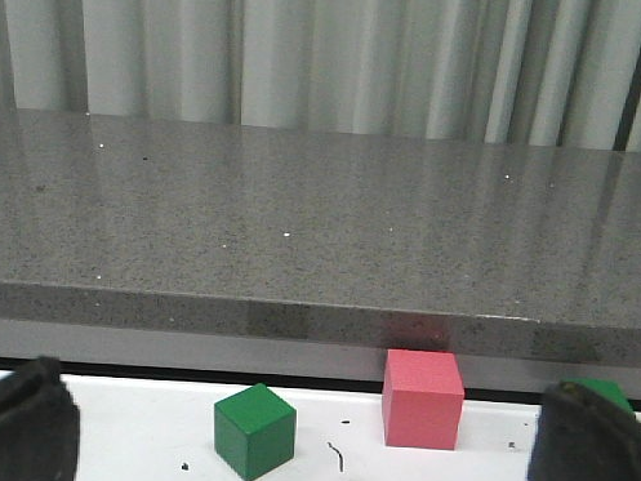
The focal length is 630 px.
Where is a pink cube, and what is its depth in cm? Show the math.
Position in the image: (423, 395)
Edges: (420, 446), (425, 352)
Span in pixels = sqrt((425 - 420)^2 + (446 - 352)^2) = 94 px
Real span ≈ 8.1 cm
Depth = focal length * real span / span in pixels = 630 * 8.1 / 94 = 54.3 cm
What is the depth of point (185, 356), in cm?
60.5
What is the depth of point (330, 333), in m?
0.583
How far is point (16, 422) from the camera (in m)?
0.079
